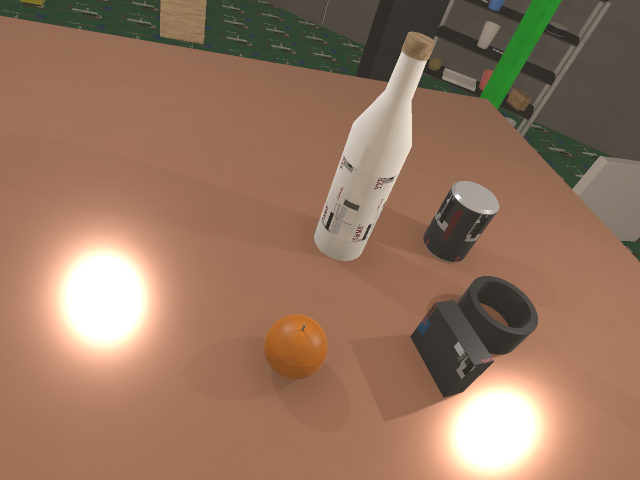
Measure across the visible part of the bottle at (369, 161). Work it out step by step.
True span: about 30.3 cm
Edges: (328, 256), (426, 36)
Span in the image = sqrt((426 - 328)^2 + (256 - 36)^2) = 241 px
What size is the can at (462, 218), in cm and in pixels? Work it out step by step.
True span: about 12.4 cm
Edges: (439, 257), (482, 186)
Span in the image = sqrt((482 - 439)^2 + (257 - 186)^2) = 83 px
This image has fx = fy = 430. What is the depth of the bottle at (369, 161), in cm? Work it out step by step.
Distance = focal length * true span / span in the image = 430 * 30.3 / 241 = 54.1 cm
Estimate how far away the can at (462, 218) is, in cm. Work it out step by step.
Distance = focal length * true span / span in the image = 430 * 12.4 / 83 = 64.2 cm
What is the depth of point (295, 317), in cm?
45.2
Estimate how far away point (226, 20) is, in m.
3.05
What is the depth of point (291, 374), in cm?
43.3
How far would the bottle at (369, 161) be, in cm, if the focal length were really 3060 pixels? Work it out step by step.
Distance = focal length * true span / span in the image = 3060 * 30.3 / 241 = 384.7 cm
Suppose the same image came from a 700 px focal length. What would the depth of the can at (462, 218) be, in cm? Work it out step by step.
Distance = focal length * true span / span in the image = 700 * 12.4 / 83 = 104.6 cm
